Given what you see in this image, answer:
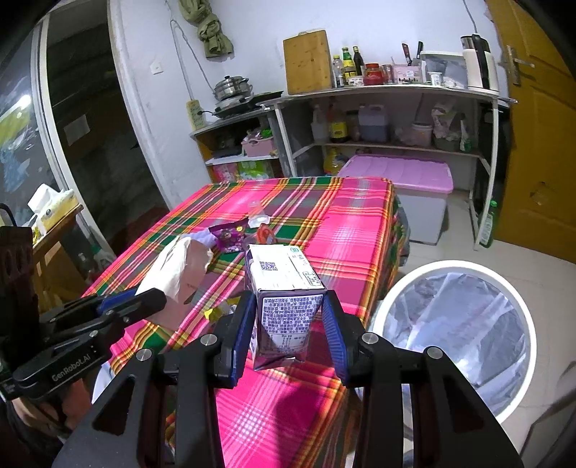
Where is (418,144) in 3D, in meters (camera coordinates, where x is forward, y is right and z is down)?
(0.918, 0.680, -0.503)

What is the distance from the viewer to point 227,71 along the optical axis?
1.353 metres

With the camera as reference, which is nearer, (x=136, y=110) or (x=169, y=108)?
(x=136, y=110)

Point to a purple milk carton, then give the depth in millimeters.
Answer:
[285, 299], 108 millimeters

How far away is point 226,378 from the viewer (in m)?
0.063

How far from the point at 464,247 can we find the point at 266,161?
3.901 feet

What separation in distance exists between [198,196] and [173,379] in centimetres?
66.4

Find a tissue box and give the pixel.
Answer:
(51, 209)

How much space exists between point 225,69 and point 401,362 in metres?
2.017

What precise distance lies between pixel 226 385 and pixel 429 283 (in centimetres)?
30.5

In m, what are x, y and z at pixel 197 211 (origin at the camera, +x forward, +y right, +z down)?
(0.554, -0.239, -0.082)

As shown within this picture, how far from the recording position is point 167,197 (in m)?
1.395

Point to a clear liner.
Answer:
(465, 335)

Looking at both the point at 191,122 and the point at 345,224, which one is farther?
the point at 191,122

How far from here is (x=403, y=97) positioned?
3.026 feet

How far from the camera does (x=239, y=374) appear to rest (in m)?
0.070

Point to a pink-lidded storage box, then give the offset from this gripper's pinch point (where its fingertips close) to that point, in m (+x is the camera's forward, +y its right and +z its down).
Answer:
(404, 173), offset (0.722, 0.520, -0.340)

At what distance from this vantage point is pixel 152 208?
8.277 ft

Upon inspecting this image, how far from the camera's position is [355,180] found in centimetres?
45.9

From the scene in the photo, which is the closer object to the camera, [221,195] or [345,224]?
[345,224]

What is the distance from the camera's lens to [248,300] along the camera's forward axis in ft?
0.346
